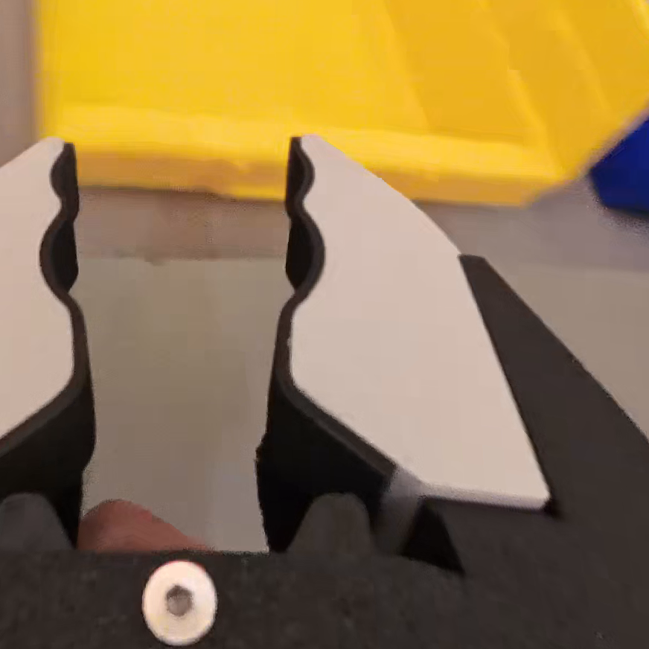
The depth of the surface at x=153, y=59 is 23 cm.
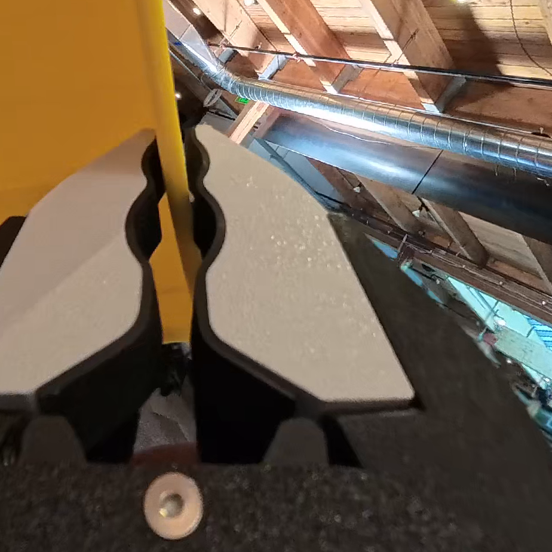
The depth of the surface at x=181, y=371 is 331 cm.
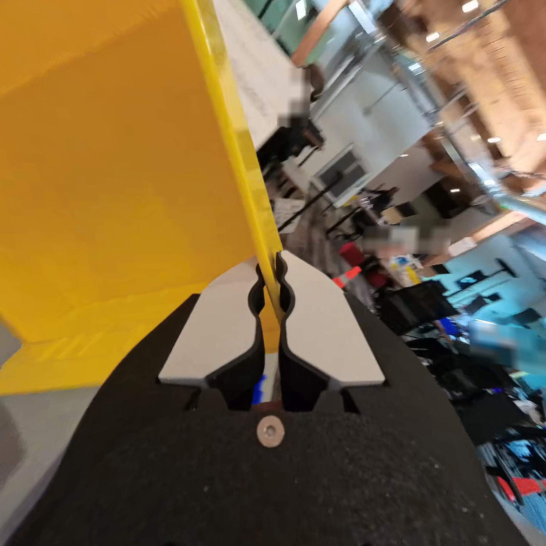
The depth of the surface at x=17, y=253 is 23 cm.
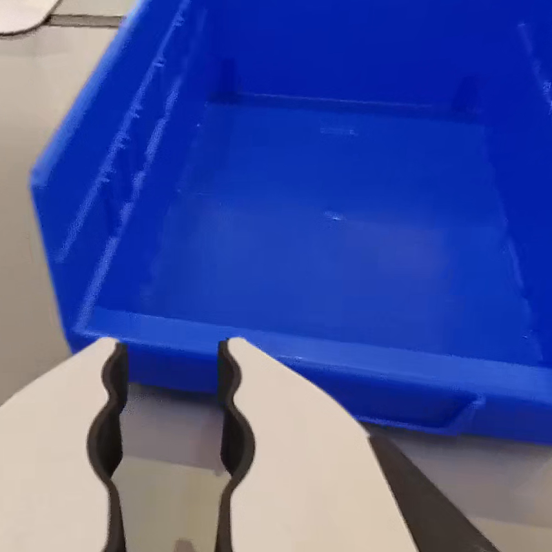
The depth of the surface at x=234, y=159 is 35 cm.
